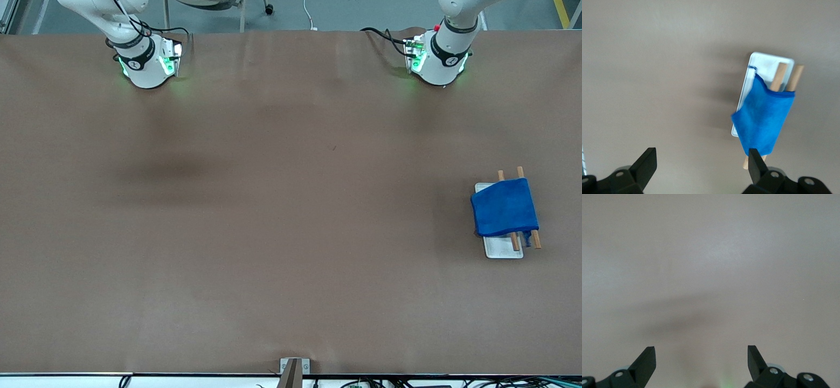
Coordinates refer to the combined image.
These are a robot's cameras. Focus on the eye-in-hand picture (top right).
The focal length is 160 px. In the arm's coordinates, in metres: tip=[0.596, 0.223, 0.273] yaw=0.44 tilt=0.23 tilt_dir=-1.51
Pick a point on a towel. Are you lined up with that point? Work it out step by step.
Towel: pixel (765, 117)
Going straight down, the gripper lands at: (717, 91)
Offset right in the picture ≈ 0.101 m
Offset up in the picture ≈ -0.020 m
Picture right, in the arm's axes = (cos(yaw), sin(yaw)) = (cos(0.44), sin(0.44)) = (0.905, 0.426)
Picture up, in the arm's axes = (-sin(yaw), cos(yaw)) = (-0.426, 0.905)
Move = offset right × picture right + offset up × picture up = 0.101 × (0.905, 0.426) + (-0.020) × (-0.426, 0.905) = (0.100, 0.025) m
New position = tip + move = (0.596, 0.223) + (0.100, 0.025) = (0.696, 0.248) m
Length of the move = √(0.100² + 0.025²) = 0.103 m
Lined up (within 0.02 m)? 0.103 ≥ 0.02, so no
